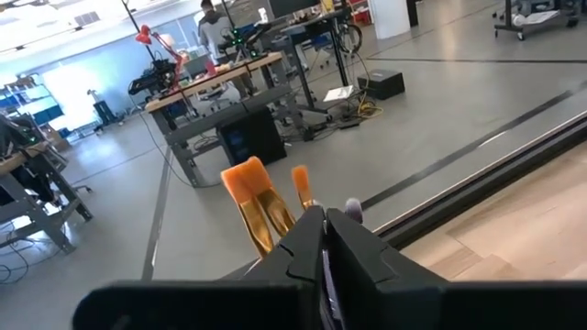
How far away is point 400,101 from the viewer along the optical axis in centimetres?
293.8

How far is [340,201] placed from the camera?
1862 mm

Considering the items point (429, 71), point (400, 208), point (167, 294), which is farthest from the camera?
point (429, 71)

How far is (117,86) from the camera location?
4701 millimetres

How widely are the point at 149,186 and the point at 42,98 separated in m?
2.814

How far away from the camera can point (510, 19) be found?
345.6 cm

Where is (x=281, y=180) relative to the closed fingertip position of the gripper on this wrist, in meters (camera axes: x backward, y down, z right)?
(-2.236, 0.077, -0.128)

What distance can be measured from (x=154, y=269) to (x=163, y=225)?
53.9 centimetres

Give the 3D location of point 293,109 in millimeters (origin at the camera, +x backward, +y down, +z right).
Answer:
(-2896, -568, -21)

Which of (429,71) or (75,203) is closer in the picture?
(75,203)

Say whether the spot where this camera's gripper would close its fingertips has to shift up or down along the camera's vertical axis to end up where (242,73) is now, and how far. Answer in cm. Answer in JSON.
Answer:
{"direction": "up", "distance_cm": 82.3}

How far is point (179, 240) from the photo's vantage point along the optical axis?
2.069m

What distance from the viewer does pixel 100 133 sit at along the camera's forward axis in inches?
196.46

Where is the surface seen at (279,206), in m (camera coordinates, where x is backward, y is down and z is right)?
(-0.137, 0.018, -0.008)

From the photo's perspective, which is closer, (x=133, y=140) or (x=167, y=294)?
(x=167, y=294)

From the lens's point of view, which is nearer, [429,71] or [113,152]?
[429,71]

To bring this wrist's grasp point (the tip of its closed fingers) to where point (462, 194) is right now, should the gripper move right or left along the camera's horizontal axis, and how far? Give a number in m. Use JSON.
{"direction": "right", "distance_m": 0.164}

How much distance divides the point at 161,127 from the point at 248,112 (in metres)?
0.738

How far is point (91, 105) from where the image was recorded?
4677 mm

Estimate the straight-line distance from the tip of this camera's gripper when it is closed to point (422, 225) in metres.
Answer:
0.223

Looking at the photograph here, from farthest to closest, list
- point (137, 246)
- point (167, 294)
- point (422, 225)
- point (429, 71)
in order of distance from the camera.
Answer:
point (429, 71)
point (137, 246)
point (422, 225)
point (167, 294)

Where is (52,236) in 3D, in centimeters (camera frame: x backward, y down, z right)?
(-241.0, 56.7, -199.6)

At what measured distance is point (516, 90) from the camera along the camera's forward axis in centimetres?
233.4

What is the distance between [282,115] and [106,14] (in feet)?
11.322

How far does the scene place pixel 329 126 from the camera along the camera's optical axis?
298.8 cm

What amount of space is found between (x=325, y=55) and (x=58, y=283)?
4644 mm

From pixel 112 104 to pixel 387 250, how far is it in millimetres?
5680
